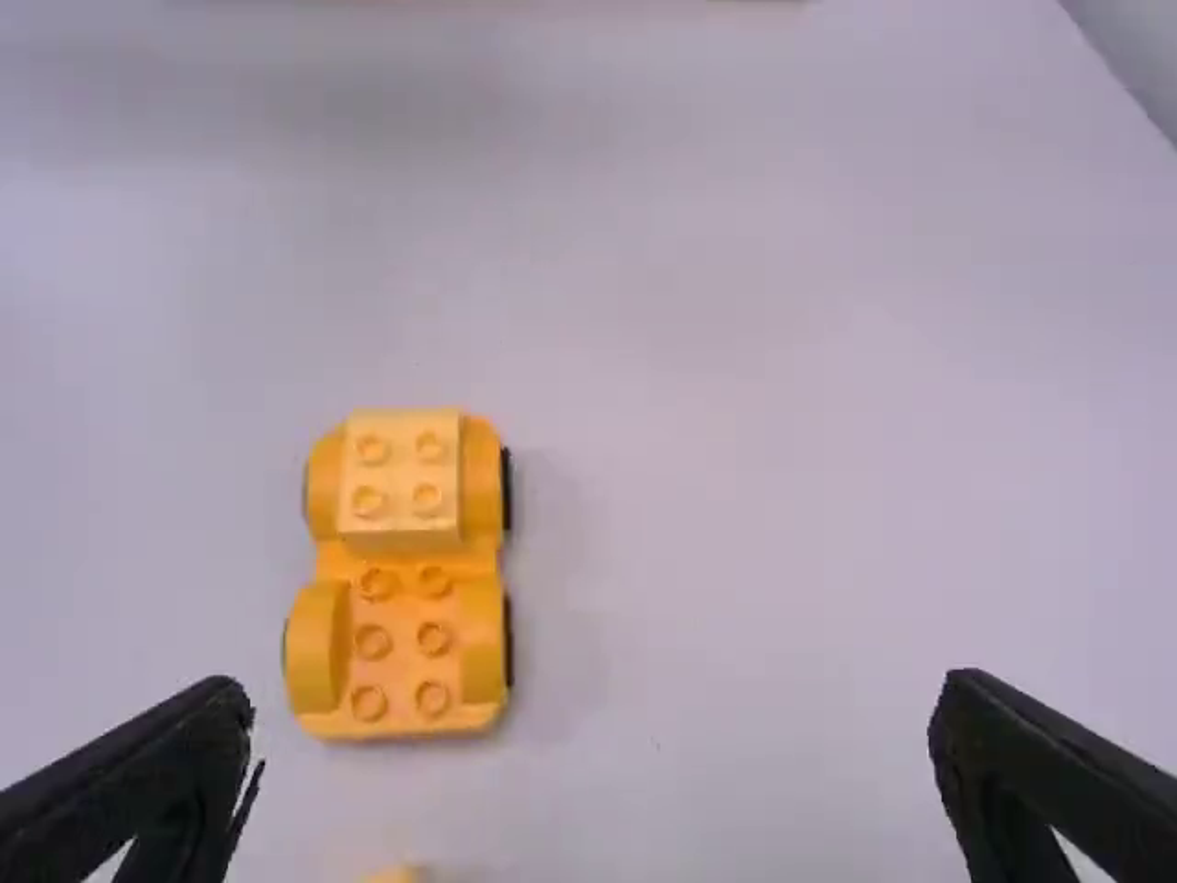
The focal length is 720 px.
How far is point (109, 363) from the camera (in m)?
0.255
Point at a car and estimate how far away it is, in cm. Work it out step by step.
Location: (407, 644)
Opposite edges: (398, 411), (398, 736)
Size in pixels = 736 - 411 = 325 px
Real size ≈ 8.8 cm
Depth = focal length × real size / size in pixels = 720 × 8.8 / 325 = 19.5 cm
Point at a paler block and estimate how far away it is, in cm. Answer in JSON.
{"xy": [399, 503], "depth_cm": 19.4}
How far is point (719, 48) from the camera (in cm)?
37.9
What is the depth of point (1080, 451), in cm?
27.0
